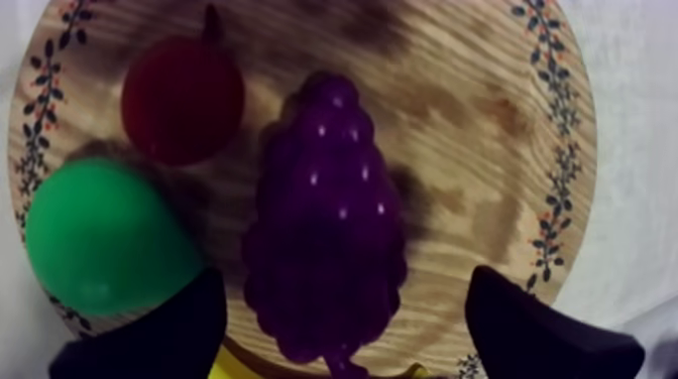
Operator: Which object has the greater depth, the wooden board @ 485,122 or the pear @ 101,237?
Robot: wooden board
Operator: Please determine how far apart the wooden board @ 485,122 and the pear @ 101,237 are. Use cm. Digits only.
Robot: 17.7
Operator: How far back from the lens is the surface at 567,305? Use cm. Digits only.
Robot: 22.8
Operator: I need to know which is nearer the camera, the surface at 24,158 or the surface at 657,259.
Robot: surface at 24,158
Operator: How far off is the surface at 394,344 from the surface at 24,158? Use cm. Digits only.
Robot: 23.1
